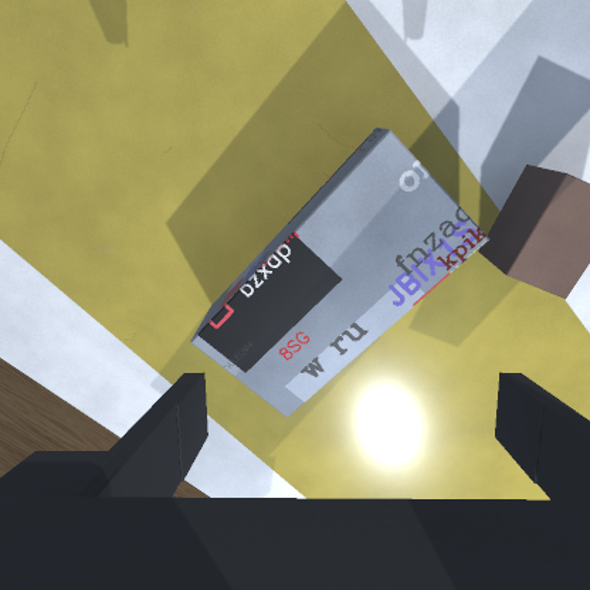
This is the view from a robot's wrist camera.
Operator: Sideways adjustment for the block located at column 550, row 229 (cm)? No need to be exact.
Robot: right 9 centimetres
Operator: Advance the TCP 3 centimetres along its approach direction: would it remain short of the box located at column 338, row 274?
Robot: yes
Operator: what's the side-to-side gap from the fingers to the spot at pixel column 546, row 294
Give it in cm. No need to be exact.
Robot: right 11 centimetres
